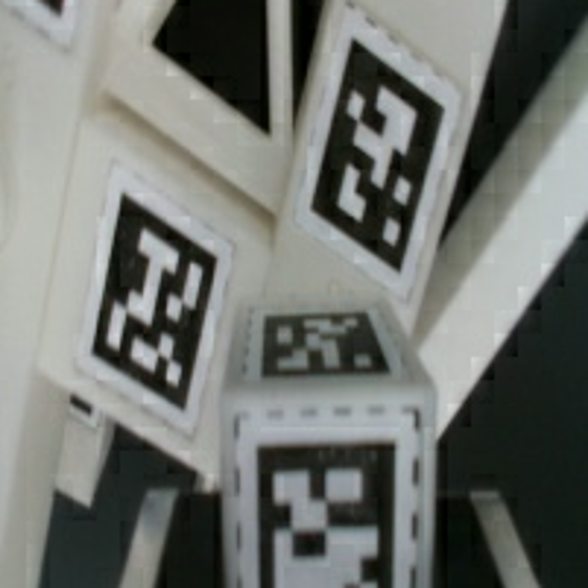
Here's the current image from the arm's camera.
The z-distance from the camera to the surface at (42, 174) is 115 millimetres.
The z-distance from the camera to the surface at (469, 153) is 189 millimetres.
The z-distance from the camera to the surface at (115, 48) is 122 millimetres.
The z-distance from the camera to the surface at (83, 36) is 112 millimetres.
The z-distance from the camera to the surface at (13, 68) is 112 millimetres.
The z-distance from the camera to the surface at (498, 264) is 167 millimetres.
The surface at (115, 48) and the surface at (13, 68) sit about 24 millimetres from each other.
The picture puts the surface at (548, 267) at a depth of 167 millimetres.
